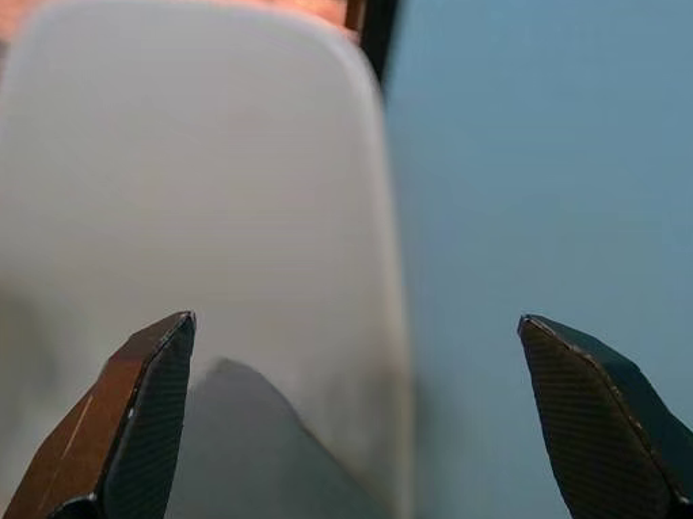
nearest to cam (the spot at [621, 121]|the spot at [678, 0]): The spot at [678, 0]
more distant of the spot at [553, 161] / the spot at [655, 56]: The spot at [553, 161]
range to the spot at [678, 449]: 0.075 m
